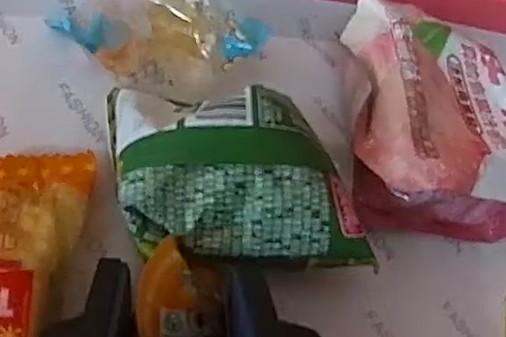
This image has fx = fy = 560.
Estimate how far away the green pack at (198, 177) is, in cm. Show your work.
True size ≈ 5.1 cm
Edges: (117, 179), (338, 174)
Apparent size = √((338 − 117)² + (179 − 174)²) = 221 px
Distance from the camera = focal length × true size / apparent size = 560 × 5.1 / 221 = 12.9 cm
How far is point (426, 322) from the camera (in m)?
0.140
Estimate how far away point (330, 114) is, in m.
0.174
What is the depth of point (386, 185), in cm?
13.6
